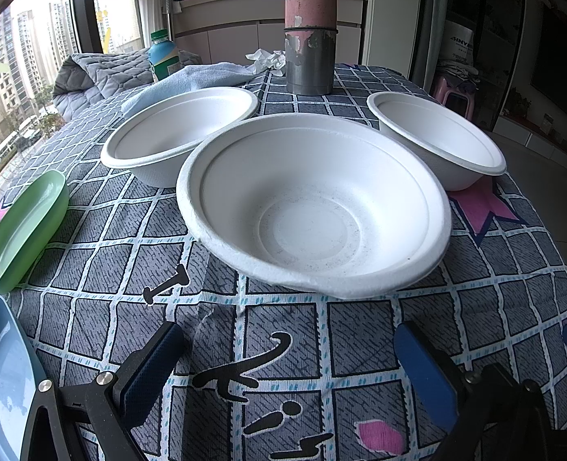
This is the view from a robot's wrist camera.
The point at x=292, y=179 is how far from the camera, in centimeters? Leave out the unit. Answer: 18.8
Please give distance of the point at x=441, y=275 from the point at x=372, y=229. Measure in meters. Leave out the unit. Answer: 0.063
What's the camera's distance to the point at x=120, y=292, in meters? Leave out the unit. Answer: 0.146
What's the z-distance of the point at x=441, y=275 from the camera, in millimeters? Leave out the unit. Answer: 152
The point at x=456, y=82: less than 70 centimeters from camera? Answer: no
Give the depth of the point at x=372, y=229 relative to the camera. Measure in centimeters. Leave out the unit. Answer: 16.3
